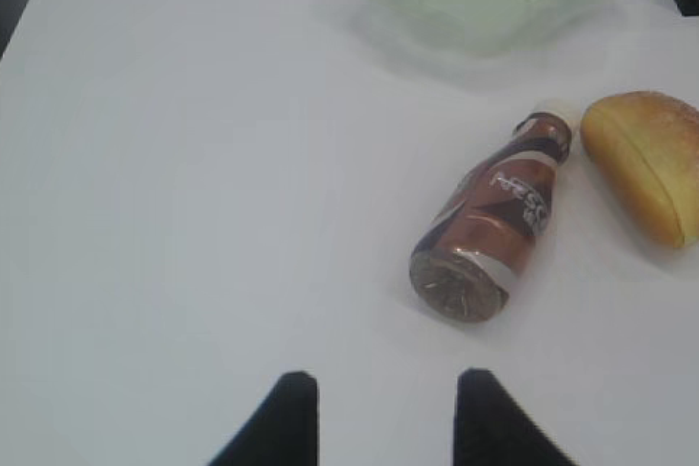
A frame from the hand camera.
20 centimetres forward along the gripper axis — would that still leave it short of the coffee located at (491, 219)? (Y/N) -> Y
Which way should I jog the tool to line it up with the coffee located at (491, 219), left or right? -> right
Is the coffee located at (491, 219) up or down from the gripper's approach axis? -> down
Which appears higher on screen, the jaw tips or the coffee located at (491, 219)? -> the coffee located at (491, 219)
